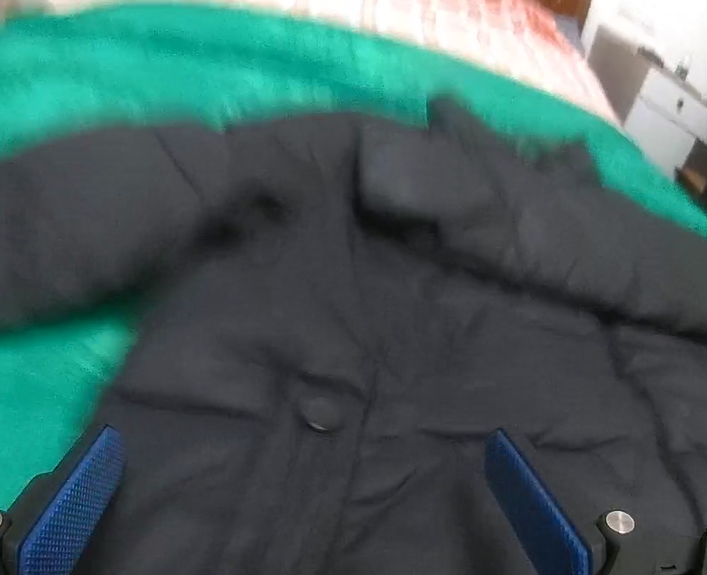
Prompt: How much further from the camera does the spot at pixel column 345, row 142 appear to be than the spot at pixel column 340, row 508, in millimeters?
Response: About 215 mm.

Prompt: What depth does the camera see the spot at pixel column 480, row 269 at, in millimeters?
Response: About 242 mm.

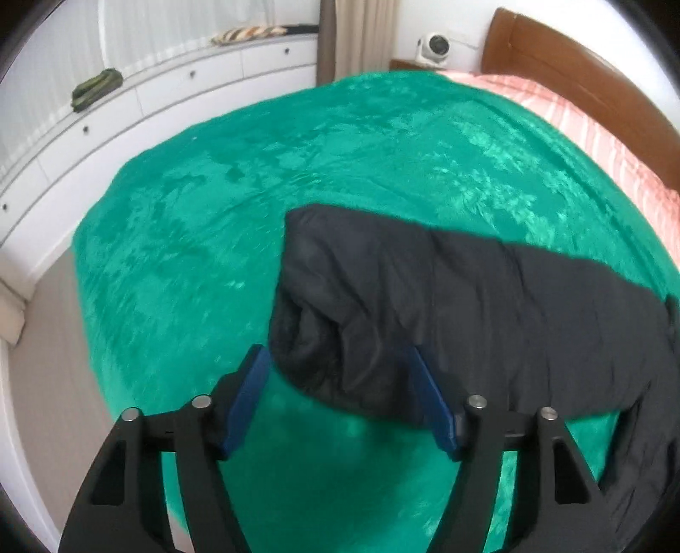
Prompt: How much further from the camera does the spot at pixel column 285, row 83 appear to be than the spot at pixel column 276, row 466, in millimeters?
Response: About 1278 mm.

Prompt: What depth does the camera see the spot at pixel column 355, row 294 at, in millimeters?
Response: About 159 mm.

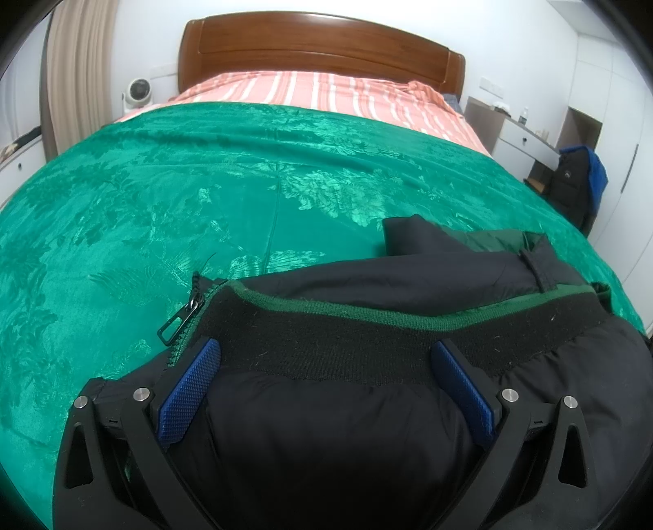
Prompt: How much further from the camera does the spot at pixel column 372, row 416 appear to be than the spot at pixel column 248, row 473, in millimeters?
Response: About 21 mm.

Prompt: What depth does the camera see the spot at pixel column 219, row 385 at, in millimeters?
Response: About 92 mm.

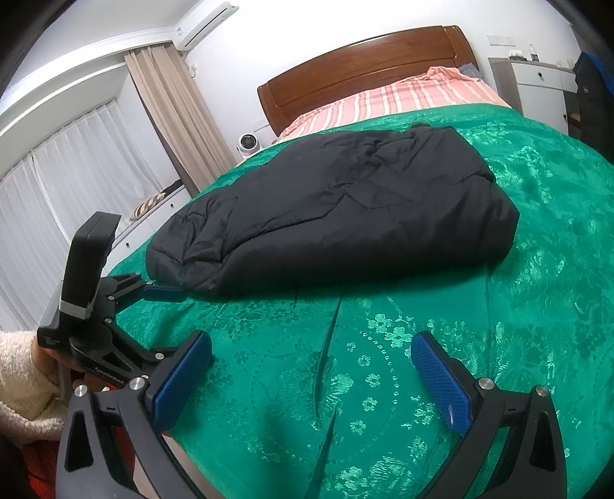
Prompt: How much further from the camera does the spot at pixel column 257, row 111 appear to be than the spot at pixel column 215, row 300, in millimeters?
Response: About 1874 mm.

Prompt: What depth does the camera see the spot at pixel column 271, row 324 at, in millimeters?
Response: About 180 mm.

